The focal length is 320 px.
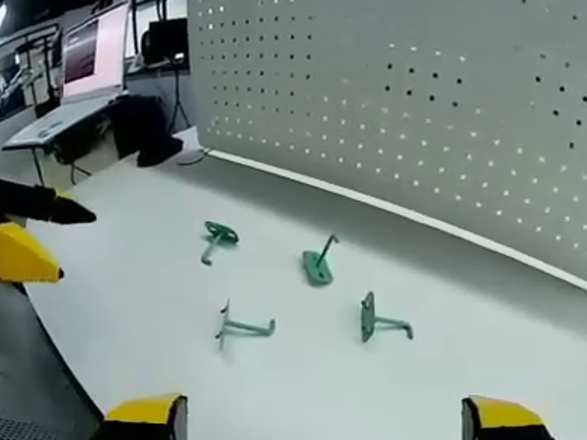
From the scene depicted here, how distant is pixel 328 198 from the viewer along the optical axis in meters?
0.423

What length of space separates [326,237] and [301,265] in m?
0.054

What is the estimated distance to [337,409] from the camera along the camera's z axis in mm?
190

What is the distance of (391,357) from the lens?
22.2 cm

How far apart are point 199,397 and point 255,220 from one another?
224 mm

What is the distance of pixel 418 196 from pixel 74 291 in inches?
16.29

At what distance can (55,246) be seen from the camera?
35.9cm

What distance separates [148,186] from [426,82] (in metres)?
0.425

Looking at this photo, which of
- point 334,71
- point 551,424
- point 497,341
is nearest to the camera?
point 551,424

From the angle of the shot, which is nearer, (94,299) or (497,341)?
(497,341)

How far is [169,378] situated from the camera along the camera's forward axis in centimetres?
21.1

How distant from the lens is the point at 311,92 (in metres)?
0.381

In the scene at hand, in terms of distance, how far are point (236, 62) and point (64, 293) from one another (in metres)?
0.381

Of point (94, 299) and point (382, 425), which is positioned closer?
point (382, 425)

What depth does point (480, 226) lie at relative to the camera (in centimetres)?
32.4

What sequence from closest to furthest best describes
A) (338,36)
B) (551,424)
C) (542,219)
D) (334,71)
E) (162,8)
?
(551,424)
(542,219)
(338,36)
(334,71)
(162,8)

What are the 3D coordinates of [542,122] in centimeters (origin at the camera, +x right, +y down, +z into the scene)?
(23.7, -10.3, 23.0)

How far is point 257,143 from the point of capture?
0.480m

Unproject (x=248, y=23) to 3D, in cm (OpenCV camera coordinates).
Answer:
(-6.8, -27.7, 38.3)

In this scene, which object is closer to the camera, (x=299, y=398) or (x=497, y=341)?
(x=299, y=398)

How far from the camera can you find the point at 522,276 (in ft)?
0.935

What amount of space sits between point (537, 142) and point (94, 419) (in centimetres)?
46.4

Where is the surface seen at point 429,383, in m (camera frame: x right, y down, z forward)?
(0.100, 0.121, 0.199)
